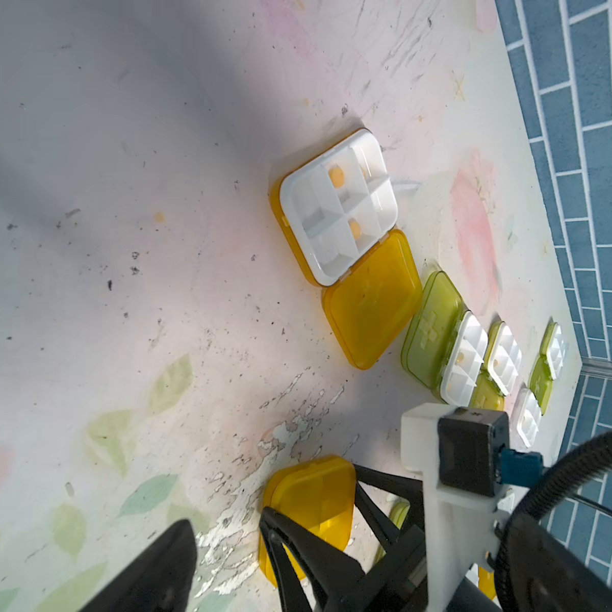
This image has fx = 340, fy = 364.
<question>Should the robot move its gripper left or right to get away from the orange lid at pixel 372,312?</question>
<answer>Left.</answer>
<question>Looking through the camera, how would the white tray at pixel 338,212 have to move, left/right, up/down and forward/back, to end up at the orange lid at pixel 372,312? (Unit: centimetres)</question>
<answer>Right by 2.5 cm; down by 6.1 cm; forward by 4.6 cm.</answer>
